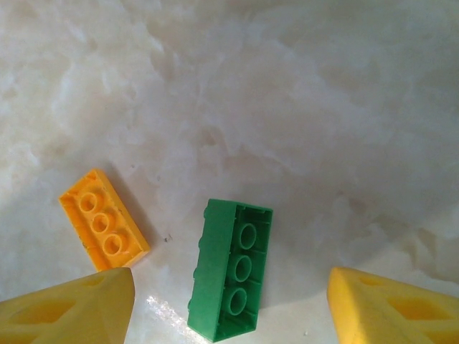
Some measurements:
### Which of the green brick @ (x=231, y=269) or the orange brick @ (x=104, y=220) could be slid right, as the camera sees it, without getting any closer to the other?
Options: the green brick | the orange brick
the green brick

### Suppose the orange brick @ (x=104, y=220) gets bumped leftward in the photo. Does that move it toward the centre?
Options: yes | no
no

